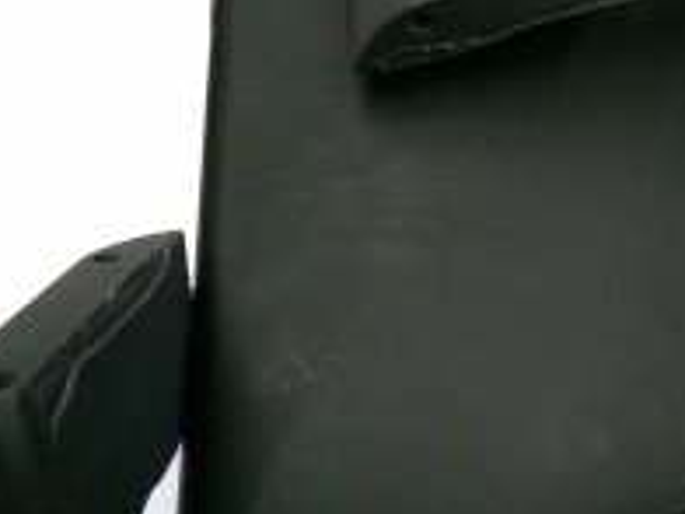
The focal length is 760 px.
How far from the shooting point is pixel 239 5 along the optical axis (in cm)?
10.5

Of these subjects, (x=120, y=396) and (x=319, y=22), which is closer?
(x=120, y=396)

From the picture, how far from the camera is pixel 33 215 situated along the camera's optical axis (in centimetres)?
24.1

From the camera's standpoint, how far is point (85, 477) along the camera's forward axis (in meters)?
0.07

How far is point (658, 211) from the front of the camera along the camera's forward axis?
0.09m

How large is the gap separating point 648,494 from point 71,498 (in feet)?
0.19

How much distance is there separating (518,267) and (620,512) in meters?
0.03

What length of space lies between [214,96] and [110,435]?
0.05 m

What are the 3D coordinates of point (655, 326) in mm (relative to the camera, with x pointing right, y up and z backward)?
(36, -8, -82)

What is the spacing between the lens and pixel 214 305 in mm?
91

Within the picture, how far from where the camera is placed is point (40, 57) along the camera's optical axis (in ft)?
0.85

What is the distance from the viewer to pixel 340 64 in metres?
0.10

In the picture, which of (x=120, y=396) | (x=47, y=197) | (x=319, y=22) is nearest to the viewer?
(x=120, y=396)

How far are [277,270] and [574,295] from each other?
0.114ft

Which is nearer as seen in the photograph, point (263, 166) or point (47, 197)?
point (263, 166)

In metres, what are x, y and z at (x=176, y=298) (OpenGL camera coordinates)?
(-0.019, -0.005, -0.090)

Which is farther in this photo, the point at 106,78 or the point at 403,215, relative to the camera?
the point at 106,78

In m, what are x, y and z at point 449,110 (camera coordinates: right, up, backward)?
(0.014, 0.018, -0.095)

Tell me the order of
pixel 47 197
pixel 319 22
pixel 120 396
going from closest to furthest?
pixel 120 396, pixel 319 22, pixel 47 197

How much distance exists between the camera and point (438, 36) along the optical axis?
91 millimetres

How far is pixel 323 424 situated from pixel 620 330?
35 millimetres

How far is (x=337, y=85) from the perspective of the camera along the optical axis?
0.10 meters

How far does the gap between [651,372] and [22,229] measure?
0.673ft
